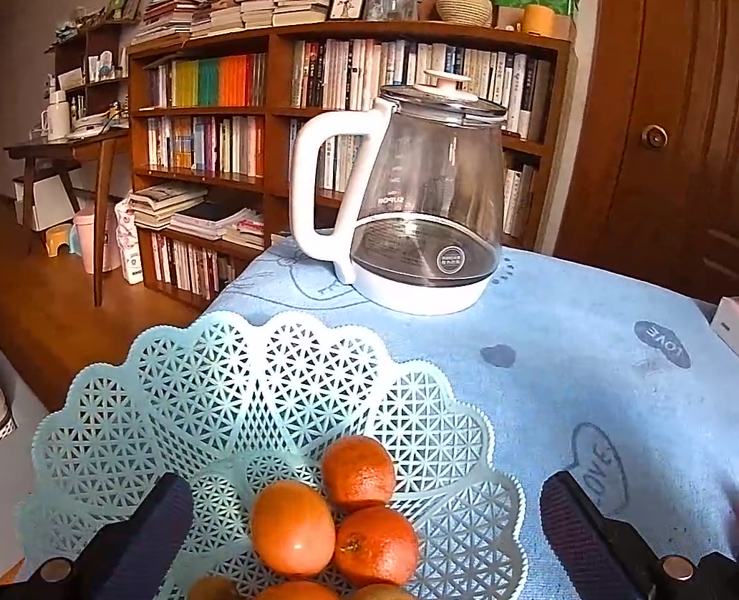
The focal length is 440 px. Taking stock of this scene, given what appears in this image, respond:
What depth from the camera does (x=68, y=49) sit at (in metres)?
1.835

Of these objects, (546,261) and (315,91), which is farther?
(315,91)

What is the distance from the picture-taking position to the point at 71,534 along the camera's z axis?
13.1cm

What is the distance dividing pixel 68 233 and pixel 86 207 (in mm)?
301

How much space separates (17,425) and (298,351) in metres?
0.905

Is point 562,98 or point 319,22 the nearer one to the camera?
point 562,98

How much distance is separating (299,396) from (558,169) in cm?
111.7

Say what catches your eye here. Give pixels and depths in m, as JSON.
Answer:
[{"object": "desk", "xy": [619, 402], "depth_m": 0.300}, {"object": "basket", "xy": [167, 387], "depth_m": 0.214}]

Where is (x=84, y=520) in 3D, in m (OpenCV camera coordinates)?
(-0.124, 0.092, 0.144)

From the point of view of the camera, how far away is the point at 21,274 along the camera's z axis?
202.7 centimetres

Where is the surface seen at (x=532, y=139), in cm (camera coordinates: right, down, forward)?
(39.6, -40.4, 98.4)

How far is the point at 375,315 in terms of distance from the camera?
0.370m

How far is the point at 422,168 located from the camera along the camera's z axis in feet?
1.126

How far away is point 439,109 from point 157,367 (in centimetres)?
26.9

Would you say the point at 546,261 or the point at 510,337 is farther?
the point at 546,261

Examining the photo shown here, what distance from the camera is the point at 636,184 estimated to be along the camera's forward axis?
40.28 inches

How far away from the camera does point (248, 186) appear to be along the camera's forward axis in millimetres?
1426

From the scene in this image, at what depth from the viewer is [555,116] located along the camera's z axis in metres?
0.860
